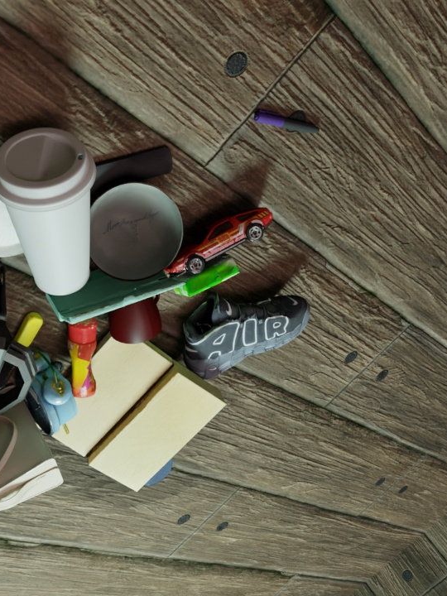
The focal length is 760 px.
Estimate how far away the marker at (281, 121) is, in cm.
116.7
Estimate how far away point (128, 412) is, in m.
1.33
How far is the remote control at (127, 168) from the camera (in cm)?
109.1
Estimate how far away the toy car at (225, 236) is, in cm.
122.4
